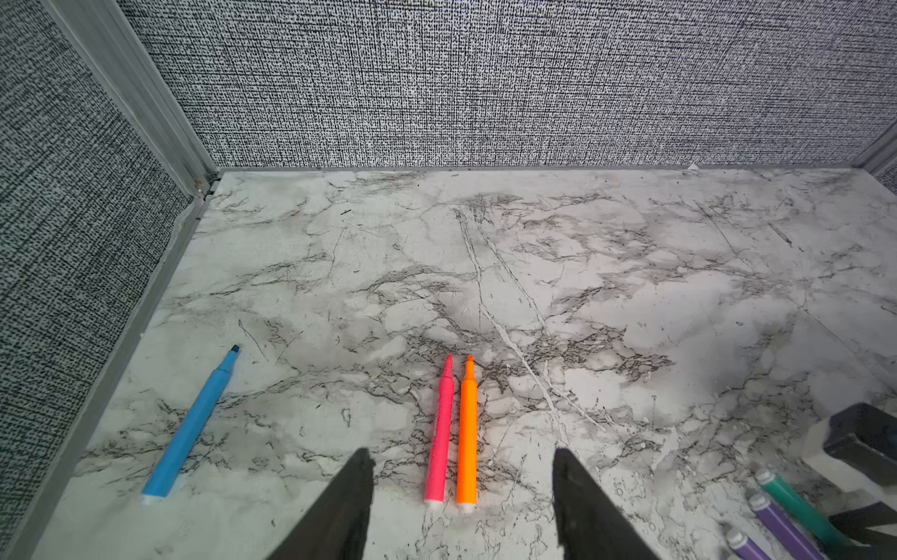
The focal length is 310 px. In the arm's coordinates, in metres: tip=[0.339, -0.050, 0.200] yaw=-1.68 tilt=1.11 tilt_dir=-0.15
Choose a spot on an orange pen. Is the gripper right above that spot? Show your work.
Orange pen: at (467, 430)
Spot straight below the gripper: (442, 508)
Error right in the picture ≈ 0.021 m
Error up in the picture ≈ 0.052 m
Picture right, in the arm's axes = (cos(yaw), sin(yaw)) = (cos(-1.68), sin(-1.68)) = (-0.109, -0.994)
Picture up, in the arm's axes = (-sin(yaw), cos(yaw)) = (0.994, -0.109)
Move = error right * picture right + error up * picture up = 0.021 * (-0.109, -0.994) + 0.052 * (0.994, -0.109) = (0.049, -0.027) m
New position = tip + move = (0.339, -0.050) + (0.049, -0.027) = (0.388, -0.077) m
Length of the move = sqrt(0.049^2 + (-0.027)^2) = 0.056 m
Lined up (within 0.02 m)? 0.056 >= 0.02, so no
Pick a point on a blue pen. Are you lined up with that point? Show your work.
Blue pen: at (191, 426)
Spot straight below the gripper: (442, 508)
Error right in the picture ≈ -0.211 m
Error up in the picture ≈ 0.052 m
Picture right, in the arm's axes = (cos(yaw), sin(yaw)) = (cos(-1.68), sin(-1.68)) = (-0.109, -0.994)
Picture up, in the arm's axes = (-sin(yaw), cos(yaw)) = (0.994, -0.109)
Move = error right * picture right + error up * picture up = -0.211 * (-0.109, -0.994) + 0.052 * (0.994, -0.109) = (0.075, 0.204) m
New position = tip + move = (0.339, -0.050) + (0.075, 0.204) = (0.414, 0.154) m
Length of the move = sqrt(0.075^2 + 0.204^2) = 0.217 m
Lined up (within 0.02 m)? 0.217 >= 0.02, so no
